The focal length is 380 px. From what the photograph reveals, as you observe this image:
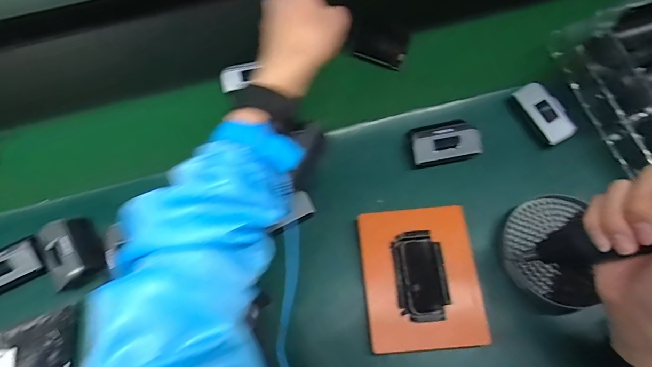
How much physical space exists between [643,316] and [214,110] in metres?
0.741

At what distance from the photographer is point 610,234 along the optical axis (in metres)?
0.262

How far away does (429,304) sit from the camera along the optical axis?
0.379m

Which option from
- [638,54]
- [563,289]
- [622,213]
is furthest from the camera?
[638,54]

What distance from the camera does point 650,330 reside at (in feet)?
0.865

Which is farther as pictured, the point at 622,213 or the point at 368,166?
the point at 368,166

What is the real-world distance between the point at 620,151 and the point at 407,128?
22.6cm

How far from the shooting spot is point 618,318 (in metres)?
0.289

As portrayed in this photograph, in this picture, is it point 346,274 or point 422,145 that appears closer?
point 346,274

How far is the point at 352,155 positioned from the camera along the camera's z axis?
48.4 cm

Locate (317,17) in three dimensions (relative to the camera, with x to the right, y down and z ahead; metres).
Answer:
(-0.008, -0.152, 0.348)

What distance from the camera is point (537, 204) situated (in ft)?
1.343

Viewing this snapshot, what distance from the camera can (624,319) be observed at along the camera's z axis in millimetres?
283

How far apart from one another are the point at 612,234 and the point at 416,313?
18.0 cm

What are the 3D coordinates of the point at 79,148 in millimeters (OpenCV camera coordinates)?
(-452, -65, 695)

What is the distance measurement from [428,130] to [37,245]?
0.451m

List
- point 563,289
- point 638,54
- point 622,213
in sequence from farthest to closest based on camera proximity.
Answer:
point 638,54 > point 563,289 > point 622,213

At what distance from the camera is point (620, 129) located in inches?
15.92

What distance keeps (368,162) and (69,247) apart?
1.153ft

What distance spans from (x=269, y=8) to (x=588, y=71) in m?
0.357

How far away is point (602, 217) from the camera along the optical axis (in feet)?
0.881

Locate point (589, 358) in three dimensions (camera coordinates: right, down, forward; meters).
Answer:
(0.253, 0.168, 0.364)

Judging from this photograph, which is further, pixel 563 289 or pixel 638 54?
pixel 638 54
